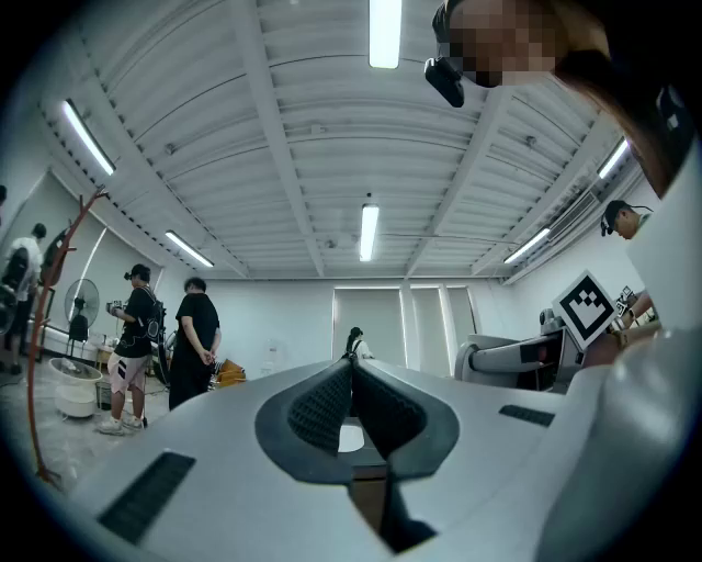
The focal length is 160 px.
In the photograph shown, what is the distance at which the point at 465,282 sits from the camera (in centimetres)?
431.6

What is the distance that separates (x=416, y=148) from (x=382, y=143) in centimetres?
39.6

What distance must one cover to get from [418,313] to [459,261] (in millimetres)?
1716

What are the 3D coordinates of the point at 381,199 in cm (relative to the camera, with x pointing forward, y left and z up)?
(220.8, -41.6, 113.8)

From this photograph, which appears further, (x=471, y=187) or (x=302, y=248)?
(x=302, y=248)

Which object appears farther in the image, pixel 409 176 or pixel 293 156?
pixel 409 176

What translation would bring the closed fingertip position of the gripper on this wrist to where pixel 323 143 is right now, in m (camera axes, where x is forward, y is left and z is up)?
(1.364, 0.318, 1.513)

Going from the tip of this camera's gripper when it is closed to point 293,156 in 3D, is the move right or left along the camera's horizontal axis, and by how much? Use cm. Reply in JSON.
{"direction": "left", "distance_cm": 67.6}

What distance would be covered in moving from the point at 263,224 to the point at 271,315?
228.9 centimetres

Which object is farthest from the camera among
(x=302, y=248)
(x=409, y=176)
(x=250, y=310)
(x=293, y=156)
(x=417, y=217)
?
(x=250, y=310)

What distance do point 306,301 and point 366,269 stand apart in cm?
170.4

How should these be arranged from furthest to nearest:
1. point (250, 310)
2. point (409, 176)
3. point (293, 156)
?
point (250, 310) > point (409, 176) > point (293, 156)

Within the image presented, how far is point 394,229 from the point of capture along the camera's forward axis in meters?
2.827

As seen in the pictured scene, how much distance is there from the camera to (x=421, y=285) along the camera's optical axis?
168.50 inches

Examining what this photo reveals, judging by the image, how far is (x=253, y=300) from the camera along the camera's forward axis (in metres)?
3.969

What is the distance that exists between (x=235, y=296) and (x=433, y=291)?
546.2 cm

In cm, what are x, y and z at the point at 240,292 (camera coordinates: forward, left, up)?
(404.1, 304.5, -37.2)

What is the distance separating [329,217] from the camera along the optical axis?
2534 millimetres

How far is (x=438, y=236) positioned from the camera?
102.62 inches

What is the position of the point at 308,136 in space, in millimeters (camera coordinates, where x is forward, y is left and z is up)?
(1385, 450, 1487)

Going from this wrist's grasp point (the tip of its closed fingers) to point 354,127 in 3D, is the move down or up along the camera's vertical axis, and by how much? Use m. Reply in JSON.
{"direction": "up", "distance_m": 1.577}

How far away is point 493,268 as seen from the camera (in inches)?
158.21

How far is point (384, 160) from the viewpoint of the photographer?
5.505 ft

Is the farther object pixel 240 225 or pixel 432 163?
pixel 240 225

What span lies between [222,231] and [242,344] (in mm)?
2702

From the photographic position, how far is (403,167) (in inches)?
68.76

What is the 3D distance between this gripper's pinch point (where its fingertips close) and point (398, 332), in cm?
411.5
